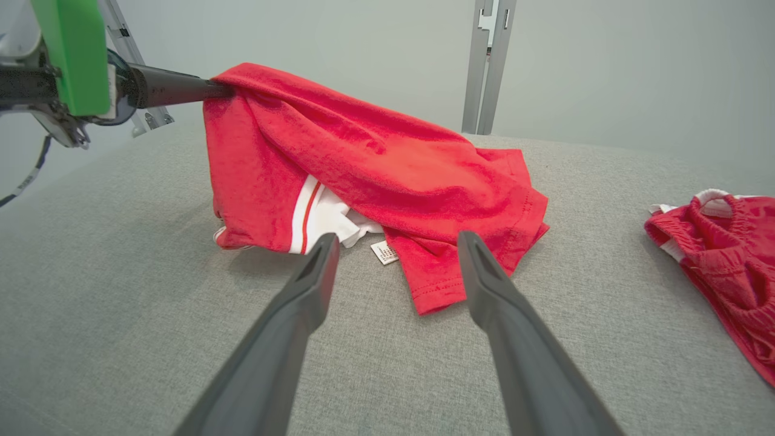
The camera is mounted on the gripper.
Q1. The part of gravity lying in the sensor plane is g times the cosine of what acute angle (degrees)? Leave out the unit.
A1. 44

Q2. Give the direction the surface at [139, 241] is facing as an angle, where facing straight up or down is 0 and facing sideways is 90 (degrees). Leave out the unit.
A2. 0

